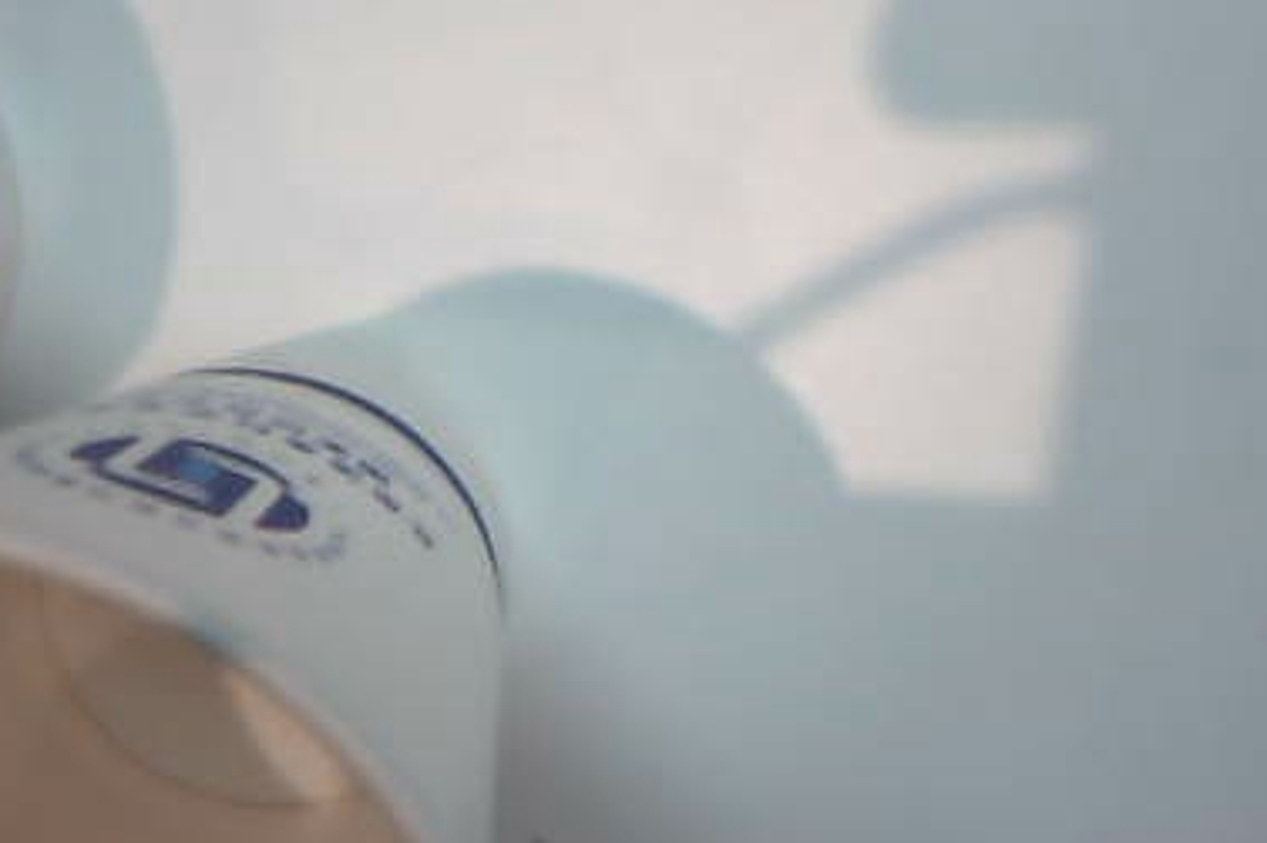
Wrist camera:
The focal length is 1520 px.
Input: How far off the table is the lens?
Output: Approx. 165 mm.
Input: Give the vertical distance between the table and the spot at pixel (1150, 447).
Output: Approx. 0 mm.
